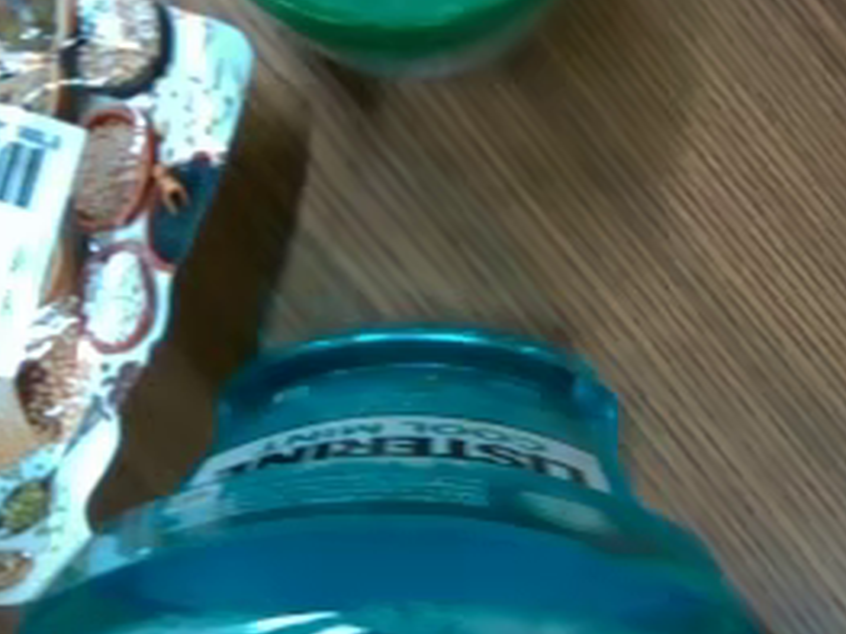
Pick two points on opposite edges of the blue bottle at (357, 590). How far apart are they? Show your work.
Physical span ≈ 6.7 cm
Endpoints: (67, 582), (739, 601)
Span in pixels = √((739 - 67)² + (601 - 582)²) = 672 px
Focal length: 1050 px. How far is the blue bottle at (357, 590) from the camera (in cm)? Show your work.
Depth = focal length × physical span / span in pixels = 1050 × 6.7 / 672 = 10.5 cm
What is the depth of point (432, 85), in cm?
21.8
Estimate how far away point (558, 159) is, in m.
0.221
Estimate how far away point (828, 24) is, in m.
0.216
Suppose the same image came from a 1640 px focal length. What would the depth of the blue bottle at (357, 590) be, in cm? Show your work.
Depth = focal length × physical span / span in pixels = 1640 × 6.7 / 672 = 16.4 cm
